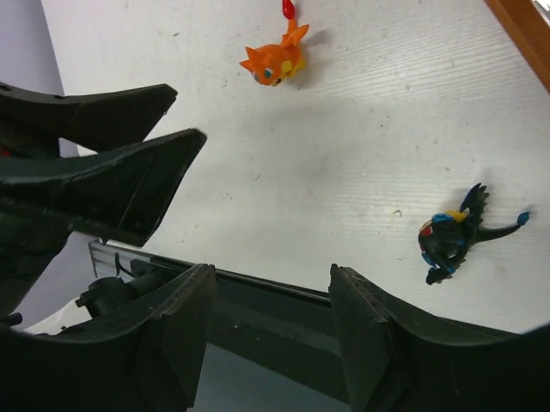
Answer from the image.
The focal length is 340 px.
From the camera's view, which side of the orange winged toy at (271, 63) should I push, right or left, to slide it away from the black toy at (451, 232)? right
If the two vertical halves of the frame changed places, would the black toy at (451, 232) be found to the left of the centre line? yes
